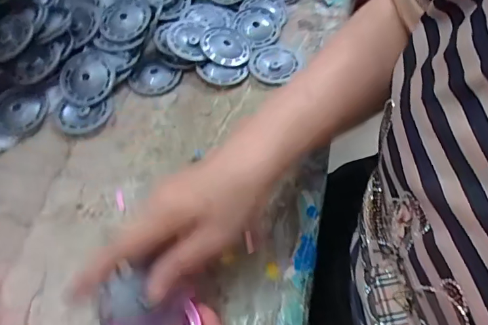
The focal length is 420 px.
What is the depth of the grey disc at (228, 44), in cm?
46.2
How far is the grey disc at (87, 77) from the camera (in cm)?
43.5
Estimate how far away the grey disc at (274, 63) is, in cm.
45.8
